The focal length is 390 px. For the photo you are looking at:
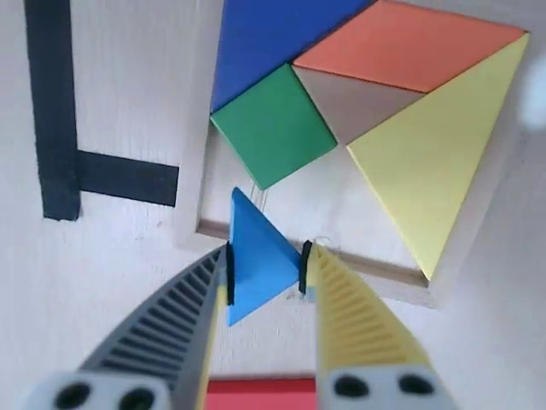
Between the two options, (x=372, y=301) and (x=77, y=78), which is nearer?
(x=372, y=301)

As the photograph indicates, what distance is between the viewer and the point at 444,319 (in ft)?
0.587

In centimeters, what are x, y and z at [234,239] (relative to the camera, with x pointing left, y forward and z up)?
(0.9, 12.4, -1.3)

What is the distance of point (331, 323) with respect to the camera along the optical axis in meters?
0.092

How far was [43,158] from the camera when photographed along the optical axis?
0.170 m

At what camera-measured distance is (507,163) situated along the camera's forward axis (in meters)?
0.150

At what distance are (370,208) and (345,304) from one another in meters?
0.070

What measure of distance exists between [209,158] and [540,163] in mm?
129

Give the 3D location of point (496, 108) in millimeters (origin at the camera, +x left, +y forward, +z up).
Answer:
(-82, 138, 33)

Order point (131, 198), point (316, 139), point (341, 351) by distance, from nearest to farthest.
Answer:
1. point (341, 351)
2. point (316, 139)
3. point (131, 198)

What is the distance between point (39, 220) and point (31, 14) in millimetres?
89

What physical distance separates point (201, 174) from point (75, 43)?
0.069m

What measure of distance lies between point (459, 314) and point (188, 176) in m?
0.136

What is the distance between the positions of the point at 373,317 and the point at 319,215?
7.4cm

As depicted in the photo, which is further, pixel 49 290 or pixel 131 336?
pixel 49 290

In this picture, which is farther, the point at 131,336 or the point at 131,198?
the point at 131,198

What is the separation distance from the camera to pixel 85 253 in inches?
7.34

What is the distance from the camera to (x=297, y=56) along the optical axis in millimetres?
139

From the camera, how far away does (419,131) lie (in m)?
0.142

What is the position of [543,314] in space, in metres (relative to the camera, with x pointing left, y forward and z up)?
(-0.125, 0.173, -0.051)

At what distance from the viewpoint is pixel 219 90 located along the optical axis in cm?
14.5

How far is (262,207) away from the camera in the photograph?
166 mm

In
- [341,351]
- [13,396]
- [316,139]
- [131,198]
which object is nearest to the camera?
[341,351]
